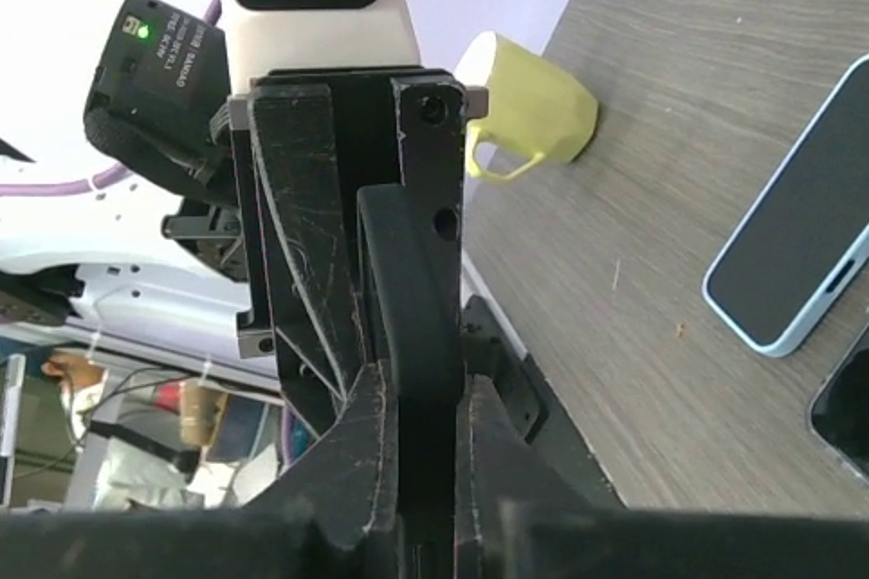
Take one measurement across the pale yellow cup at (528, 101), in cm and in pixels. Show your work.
True span ≈ 9.6 cm
Edge pixels: (522, 45), (536, 165)
Span in the image = √((536 − 522)² + (165 − 45)²) = 121 px
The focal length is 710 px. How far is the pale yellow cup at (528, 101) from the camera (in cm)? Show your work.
Distance from the camera = focal length × true span / span in the image = 710 × 9.6 / 121 = 56.3 cm
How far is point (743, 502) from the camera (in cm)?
35.0
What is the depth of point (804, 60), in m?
0.401
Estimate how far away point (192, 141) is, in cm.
26.8
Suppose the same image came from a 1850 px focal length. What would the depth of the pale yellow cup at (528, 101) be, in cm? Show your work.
Distance from the camera = focal length × true span / span in the image = 1850 × 9.6 / 121 = 146.8 cm
